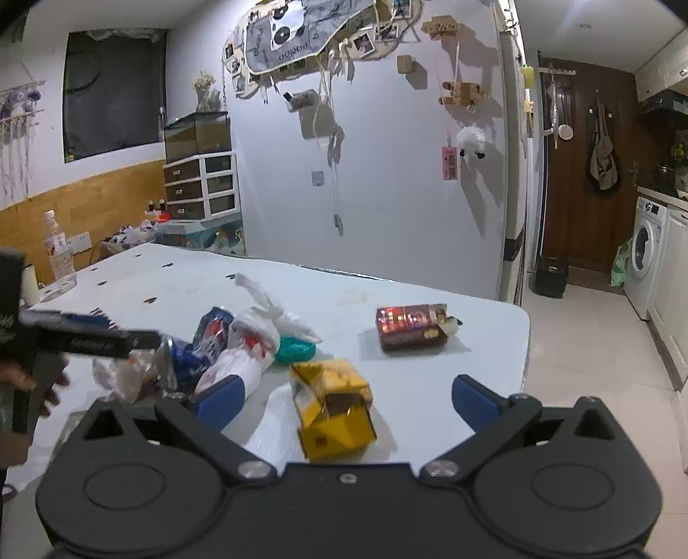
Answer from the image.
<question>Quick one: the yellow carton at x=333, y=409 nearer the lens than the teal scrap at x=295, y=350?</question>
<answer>Yes</answer>
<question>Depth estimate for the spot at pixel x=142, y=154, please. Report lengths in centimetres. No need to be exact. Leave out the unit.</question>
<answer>135</answer>
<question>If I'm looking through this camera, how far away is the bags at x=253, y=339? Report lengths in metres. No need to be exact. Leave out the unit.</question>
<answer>0.31</answer>
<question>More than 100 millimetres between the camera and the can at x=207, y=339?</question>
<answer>Yes</answer>
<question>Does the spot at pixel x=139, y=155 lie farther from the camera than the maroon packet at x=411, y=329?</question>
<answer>Yes</answer>
